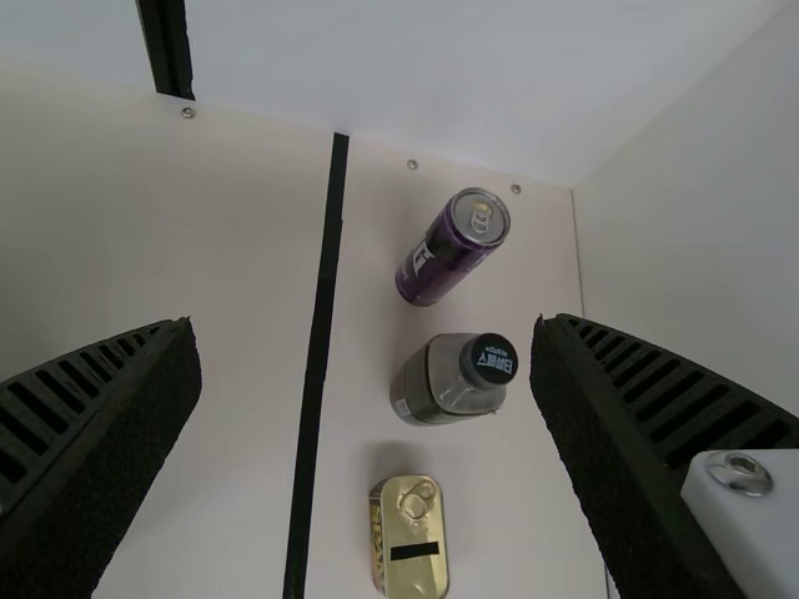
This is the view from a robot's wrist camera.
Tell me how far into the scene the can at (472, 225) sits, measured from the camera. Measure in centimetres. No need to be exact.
40 cm

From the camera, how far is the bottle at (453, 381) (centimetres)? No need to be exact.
37 cm

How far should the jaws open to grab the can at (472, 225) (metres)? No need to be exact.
0.05 m

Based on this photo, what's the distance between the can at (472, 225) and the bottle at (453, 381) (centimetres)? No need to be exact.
13 cm

